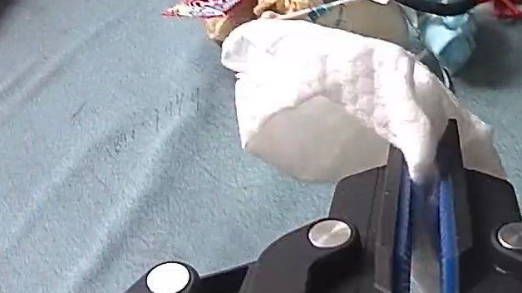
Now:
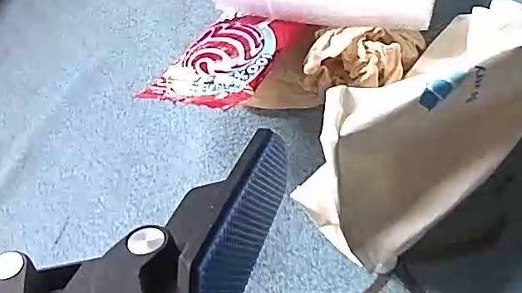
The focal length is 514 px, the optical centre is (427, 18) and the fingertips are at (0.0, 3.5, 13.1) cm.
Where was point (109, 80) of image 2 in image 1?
[125, 26]
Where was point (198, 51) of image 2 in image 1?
[195, 1]
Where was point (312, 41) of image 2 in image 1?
out of view
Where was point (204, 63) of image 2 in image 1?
[198, 2]
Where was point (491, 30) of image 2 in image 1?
out of view
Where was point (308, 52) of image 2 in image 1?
[258, 2]
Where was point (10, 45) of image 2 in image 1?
[45, 3]
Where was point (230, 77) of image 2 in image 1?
[213, 8]
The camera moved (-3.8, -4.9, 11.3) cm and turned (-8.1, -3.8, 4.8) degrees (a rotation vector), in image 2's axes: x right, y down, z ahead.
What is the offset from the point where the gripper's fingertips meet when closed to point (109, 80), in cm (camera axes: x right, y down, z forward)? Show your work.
Same point in image 1: (125, 26)
Lens distortion: noticeable, but triangulation still works here
With the camera's turn undone = (125, 26) rotated by (8.1, 3.8, -4.8) degrees = (167, -23)
Parallax in y = -23 - 80 = -103 px
Pixels from centre = -23 - 18 = -41 px
Depth = (focal length * move down - pixels from centre * move ahead) / parallax = (514 * (-4.9) - (-41) * 11.3) / (-103) = (-2518.6 - (-463.3)) / (-103) = -2055.3 / (-103) = 20.0 cm
Right of the camera ≈ -14.5 cm
Down from the camera ≈ 2.8 cm
Offset = (right, down, depth) - fingertips = (-14.5, 2.8, 20.0) - (0.0, 3.5, 13.1) = (-14.5, -0.7, 6.9) cm
Between the fingers? no
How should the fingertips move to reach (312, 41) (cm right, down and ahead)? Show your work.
Same point in image 1: out of view, so can't triangulate
Estimated depth ≈ 15.9 cm
Right of the camera = (x - centre x) * depth / focal length = (312 - 427) * 15.9 / 514 = -3.6 cm
Down from the camera = (y - centre y) * depth / focal length = (41 - 18) * 15.9 / 514 = 0.7 cm
Offset = (right, down, depth) - fingertips = (-3.6, 0.7, 15.9) - (0.0, 3.5, 13.1) = (-3.6, -2.8, 2.8) cm
Between the fingers? no
